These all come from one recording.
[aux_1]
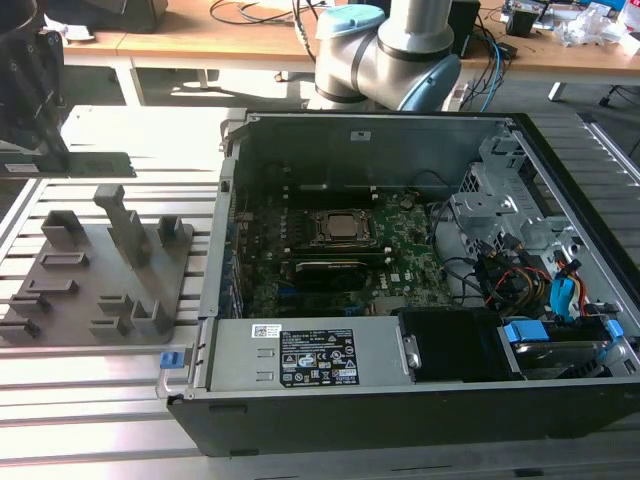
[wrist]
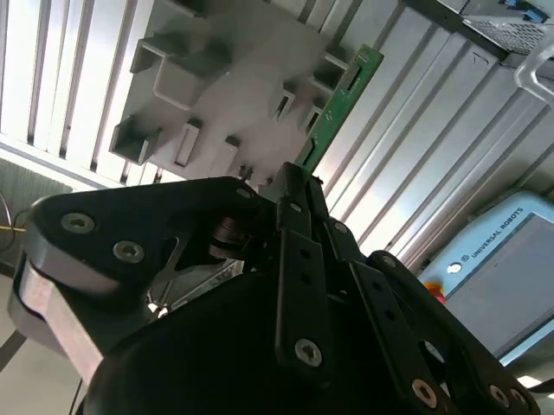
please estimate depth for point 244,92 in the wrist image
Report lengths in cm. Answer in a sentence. The camera sees point 244,92 in the wrist image at a depth of 37.0cm.
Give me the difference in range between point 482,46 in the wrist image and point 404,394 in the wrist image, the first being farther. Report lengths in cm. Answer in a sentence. The distance from the camera to point 482,46 in the wrist image exceeds that to point 404,394 in the wrist image by 27.1cm.
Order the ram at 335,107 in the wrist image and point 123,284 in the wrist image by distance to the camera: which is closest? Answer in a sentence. Weighing the ram at 335,107 in the wrist image against point 123,284 in the wrist image for camera distance, the nearer is point 123,284 in the wrist image.
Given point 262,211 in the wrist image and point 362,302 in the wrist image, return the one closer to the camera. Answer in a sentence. Comparing how far point 262,211 in the wrist image and point 362,302 in the wrist image are from the camera, the nearer is point 362,302 in the wrist image.
